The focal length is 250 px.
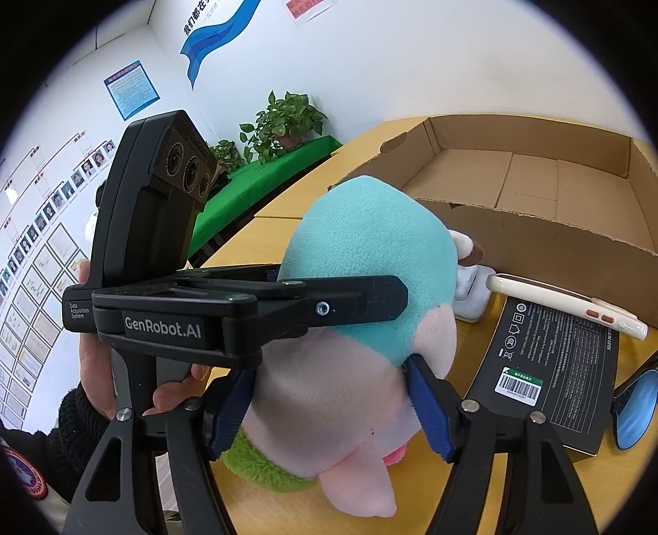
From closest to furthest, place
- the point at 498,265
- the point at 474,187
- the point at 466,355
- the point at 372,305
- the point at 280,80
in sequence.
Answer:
the point at 372,305 < the point at 466,355 < the point at 498,265 < the point at 474,187 < the point at 280,80

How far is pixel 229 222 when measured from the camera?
0.979 metres

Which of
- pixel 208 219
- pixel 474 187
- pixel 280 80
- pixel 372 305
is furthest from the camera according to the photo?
pixel 280 80

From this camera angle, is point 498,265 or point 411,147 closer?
point 498,265

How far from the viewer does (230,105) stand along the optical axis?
1.433 metres

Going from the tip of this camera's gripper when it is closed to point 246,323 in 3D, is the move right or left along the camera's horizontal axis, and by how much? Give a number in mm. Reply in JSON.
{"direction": "left", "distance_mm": 21}

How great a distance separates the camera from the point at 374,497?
0.078 meters

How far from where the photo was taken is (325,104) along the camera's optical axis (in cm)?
106.0

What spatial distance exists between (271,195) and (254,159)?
89.6 centimetres

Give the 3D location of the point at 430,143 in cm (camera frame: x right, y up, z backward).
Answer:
(20.6, 29.3, -43.6)

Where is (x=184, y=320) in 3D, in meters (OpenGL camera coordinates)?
(-0.039, -0.009, -0.059)

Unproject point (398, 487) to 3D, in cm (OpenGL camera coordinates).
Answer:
(4.6, -13.7, -12.7)

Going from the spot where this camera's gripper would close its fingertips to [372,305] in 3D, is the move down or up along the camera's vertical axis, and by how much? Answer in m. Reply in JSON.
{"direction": "up", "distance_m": 0.029}

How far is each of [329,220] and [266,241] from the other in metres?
0.402

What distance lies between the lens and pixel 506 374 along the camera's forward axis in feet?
0.378

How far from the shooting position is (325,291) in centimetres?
9.1

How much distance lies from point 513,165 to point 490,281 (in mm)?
331

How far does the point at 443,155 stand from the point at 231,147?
1.962 metres

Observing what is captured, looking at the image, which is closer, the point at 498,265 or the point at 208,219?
the point at 498,265

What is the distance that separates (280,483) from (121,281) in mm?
116

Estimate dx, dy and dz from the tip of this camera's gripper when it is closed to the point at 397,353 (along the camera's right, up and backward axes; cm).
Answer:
(2.7, 0.8, 2.9)

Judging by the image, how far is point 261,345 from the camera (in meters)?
0.061

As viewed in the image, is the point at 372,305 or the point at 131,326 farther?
the point at 372,305

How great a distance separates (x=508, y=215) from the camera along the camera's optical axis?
0.155 metres

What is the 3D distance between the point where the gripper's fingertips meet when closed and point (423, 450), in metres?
0.101

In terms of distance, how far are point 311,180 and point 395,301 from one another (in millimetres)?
641

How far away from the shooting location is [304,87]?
1.030 m
